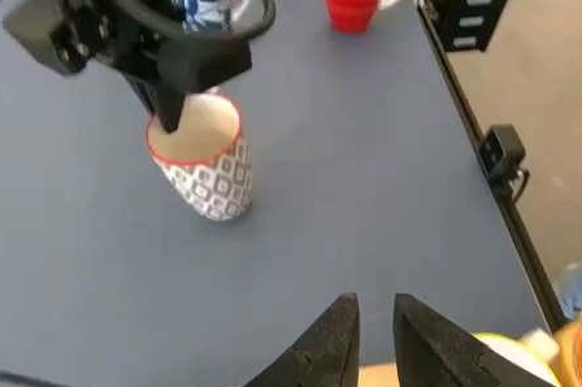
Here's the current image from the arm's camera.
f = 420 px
gripper lateral delta to the red-and-white patterned mug	left by 12 cm
the red-and-white patterned mug depth along approach from the jaw tips	28 cm
